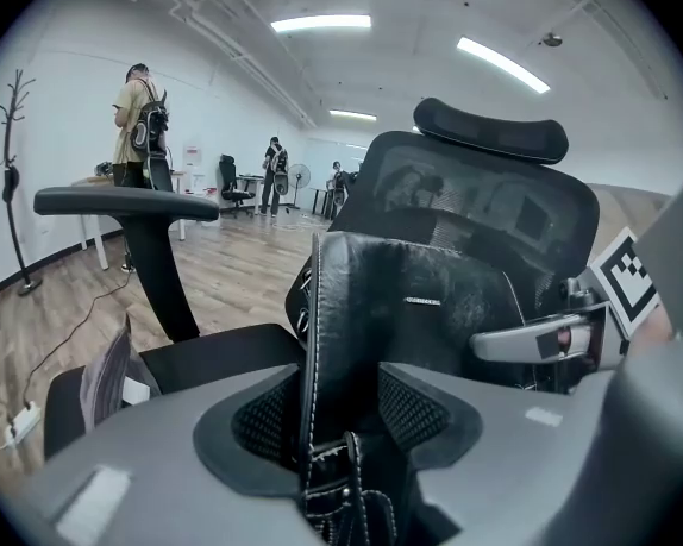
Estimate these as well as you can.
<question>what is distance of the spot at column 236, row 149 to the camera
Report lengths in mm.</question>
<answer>2790 millimeters</answer>
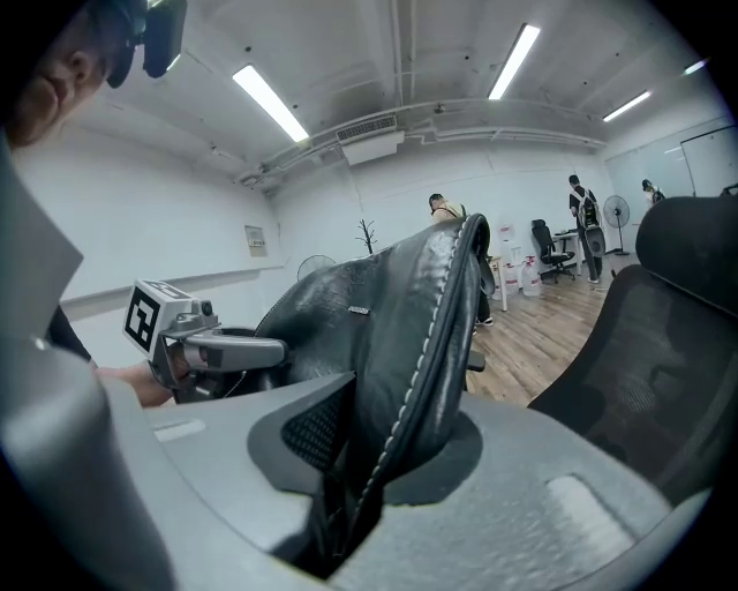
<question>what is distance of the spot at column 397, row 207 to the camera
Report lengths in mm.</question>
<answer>2800 millimeters</answer>
